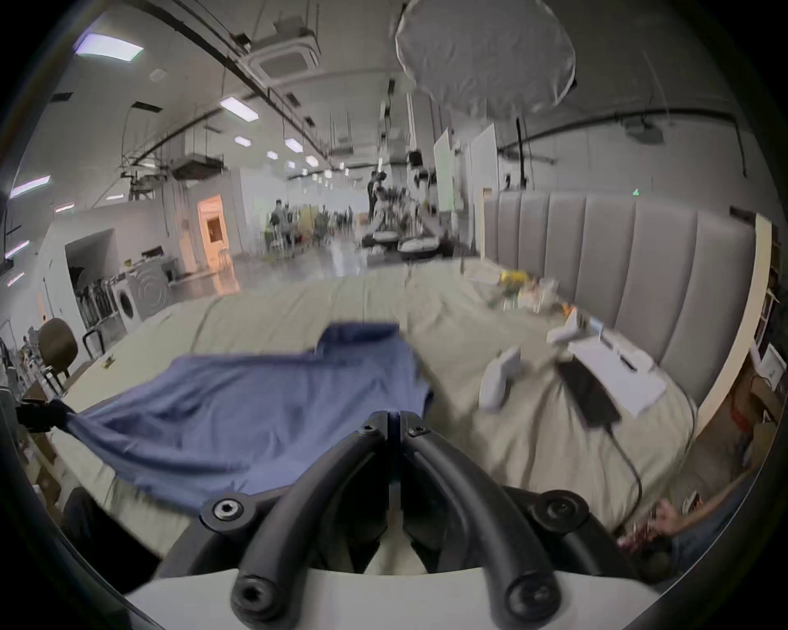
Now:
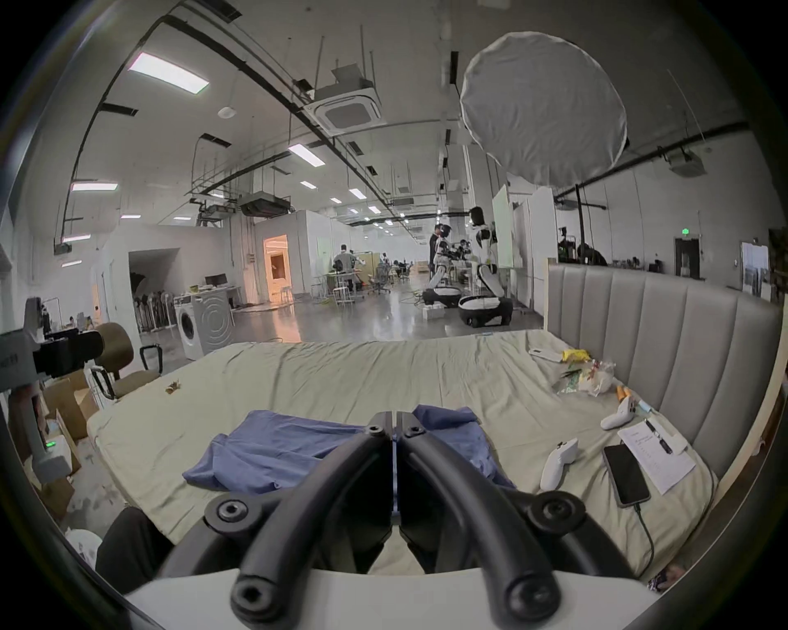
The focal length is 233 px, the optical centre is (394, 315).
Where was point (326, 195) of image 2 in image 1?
[261, 150]
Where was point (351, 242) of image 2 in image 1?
[289, 198]
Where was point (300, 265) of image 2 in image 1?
[236, 225]
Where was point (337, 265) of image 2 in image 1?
[274, 220]
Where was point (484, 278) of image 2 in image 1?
[423, 220]
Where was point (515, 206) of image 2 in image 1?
[457, 152]
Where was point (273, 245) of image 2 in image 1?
[207, 208]
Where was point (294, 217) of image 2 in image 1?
[228, 176]
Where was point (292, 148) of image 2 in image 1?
[224, 103]
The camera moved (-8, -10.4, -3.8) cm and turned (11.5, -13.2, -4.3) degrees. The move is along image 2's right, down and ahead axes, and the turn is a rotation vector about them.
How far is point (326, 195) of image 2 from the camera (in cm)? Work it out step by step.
Same point in image 1: (261, 150)
Lens distortion: too large to triangulate
Estimated depth ~ 738.4 cm
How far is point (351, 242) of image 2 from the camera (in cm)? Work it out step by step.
Same point in image 1: (289, 198)
Lens distortion: too large to triangulate
Estimated depth ~ 776.5 cm
